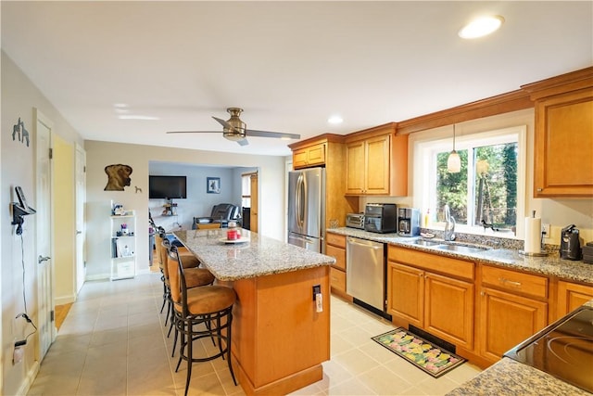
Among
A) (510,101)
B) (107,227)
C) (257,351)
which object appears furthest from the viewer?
(107,227)

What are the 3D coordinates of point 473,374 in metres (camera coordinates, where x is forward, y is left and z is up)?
(2.31, -1.40, -1.39)

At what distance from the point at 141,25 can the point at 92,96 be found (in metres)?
1.54

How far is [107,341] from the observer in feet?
9.18

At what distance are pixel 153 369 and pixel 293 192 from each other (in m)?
3.06

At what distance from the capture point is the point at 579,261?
7.13 ft

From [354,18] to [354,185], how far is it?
290cm

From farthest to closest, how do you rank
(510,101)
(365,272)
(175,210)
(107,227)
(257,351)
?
(175,210)
(107,227)
(365,272)
(510,101)
(257,351)

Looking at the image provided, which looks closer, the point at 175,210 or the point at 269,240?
the point at 269,240

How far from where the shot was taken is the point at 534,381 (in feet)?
2.60

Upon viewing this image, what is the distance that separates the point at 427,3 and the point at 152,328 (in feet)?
11.7

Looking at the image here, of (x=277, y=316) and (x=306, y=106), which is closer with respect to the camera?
(x=277, y=316)

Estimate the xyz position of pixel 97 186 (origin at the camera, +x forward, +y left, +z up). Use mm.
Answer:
(4766, 3248, 182)

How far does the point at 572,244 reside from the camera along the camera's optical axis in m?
2.20

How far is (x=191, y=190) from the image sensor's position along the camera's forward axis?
29.4 feet

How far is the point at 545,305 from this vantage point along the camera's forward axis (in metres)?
1.98

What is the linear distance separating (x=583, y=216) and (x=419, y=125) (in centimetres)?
168

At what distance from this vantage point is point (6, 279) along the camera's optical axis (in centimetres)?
178

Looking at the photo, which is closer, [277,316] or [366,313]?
[277,316]

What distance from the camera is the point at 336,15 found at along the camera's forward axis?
141cm

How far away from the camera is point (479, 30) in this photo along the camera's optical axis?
1.53 m

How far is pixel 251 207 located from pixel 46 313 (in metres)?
5.04

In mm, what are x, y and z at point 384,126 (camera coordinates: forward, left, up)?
(3658, -1098, 895)
